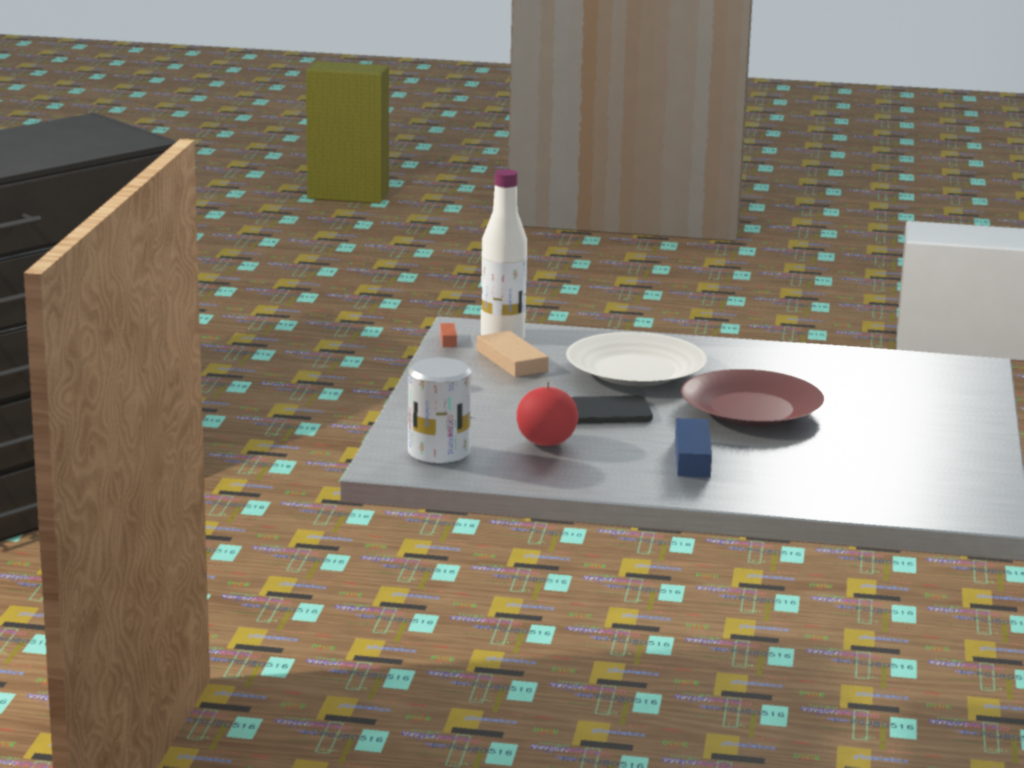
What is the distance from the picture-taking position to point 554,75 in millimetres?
5527

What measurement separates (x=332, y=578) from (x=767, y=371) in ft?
3.651

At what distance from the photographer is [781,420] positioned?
9.187 feet

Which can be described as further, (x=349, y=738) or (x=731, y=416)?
(x=349, y=738)

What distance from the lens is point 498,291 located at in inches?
120.60

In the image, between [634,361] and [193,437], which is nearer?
[634,361]

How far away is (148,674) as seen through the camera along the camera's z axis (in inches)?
123.92

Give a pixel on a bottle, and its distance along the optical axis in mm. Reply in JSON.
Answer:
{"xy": [504, 262], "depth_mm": 3048}

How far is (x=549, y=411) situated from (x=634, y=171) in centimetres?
292.5

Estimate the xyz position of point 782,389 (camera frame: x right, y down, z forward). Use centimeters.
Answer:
(34.6, 0.7, 292.2)

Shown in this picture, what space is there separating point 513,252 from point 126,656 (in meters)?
0.744

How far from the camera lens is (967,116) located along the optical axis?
6.819 m

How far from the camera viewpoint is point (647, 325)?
5015mm

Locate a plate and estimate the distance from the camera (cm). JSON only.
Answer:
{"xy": [752, 396], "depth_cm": 291.3}

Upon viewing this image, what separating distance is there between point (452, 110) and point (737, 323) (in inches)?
77.26

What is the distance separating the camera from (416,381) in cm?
266.6

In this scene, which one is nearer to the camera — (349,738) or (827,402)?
(827,402)

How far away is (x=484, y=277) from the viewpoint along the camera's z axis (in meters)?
3.071

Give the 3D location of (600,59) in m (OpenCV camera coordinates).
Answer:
(0.213, -0.780, 5.495)
